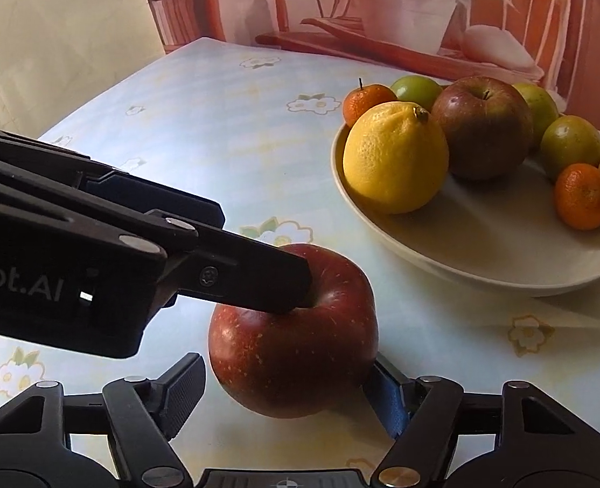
Question: From where the camera is, is the point at <120, 376> the more distant one compared to the point at <139, 38>?
Answer: no

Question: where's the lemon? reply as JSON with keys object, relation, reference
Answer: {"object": "lemon", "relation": "in", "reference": "bowl"}

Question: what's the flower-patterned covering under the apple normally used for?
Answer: covering and protecting a table

Question: How far does the red apple located at <296, 331> lie from the point of view of this shot? Answer in cm. Tell me briefly.
Answer: Looks like 10.9 centimetres.

Question: I'd like the distance from the camera to the point at <197, 42>. Answer in cm. Tell me briefly.
Answer: The camera is 54.5 centimetres from the point at <197, 42>.

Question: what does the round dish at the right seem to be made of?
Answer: It looks like glazed ceramic.

